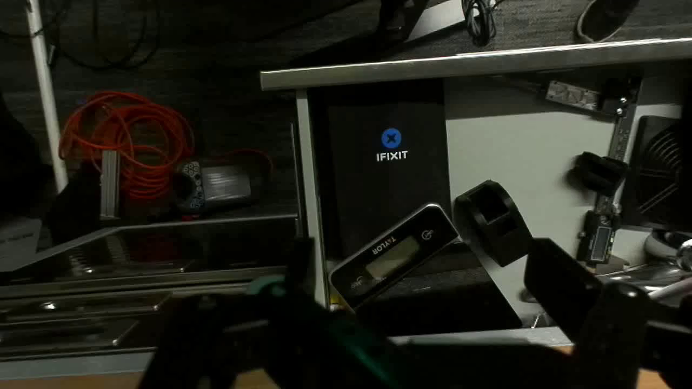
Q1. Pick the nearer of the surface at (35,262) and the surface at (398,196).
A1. surface at (398,196)

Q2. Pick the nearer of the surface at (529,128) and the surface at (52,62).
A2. surface at (529,128)

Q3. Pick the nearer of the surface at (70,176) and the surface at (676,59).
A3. surface at (676,59)

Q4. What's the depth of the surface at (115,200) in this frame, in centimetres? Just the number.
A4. 120.4

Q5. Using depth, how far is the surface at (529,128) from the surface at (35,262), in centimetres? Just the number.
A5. 89.4

